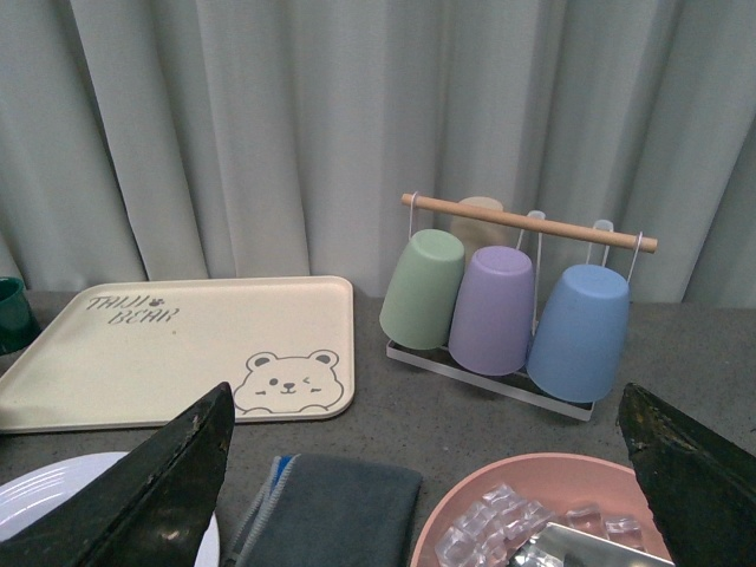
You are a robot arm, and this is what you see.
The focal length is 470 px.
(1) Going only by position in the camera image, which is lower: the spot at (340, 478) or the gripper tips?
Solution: the spot at (340, 478)
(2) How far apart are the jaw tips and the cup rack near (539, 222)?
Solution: 40cm
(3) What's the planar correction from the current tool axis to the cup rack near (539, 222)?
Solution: 15cm right and 11cm down
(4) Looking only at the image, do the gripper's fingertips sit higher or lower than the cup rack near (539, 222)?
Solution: lower
